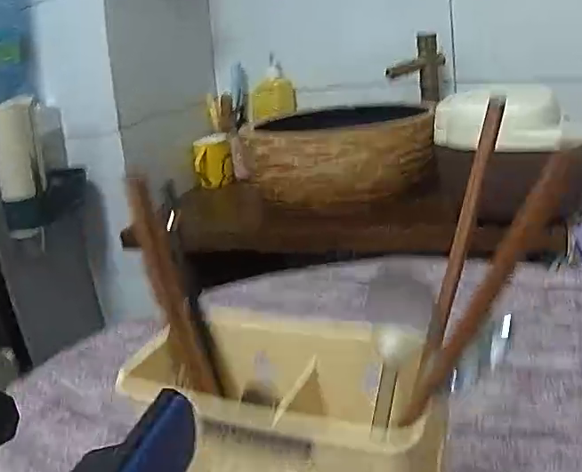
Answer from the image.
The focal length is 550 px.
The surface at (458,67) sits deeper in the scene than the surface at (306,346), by 874 mm.
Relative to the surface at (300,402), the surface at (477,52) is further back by 855 mm.
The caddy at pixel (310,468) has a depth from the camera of 200 mm.
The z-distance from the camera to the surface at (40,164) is 907 mm.
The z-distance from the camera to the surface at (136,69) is 1062 mm.
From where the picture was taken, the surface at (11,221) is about 912 mm away.
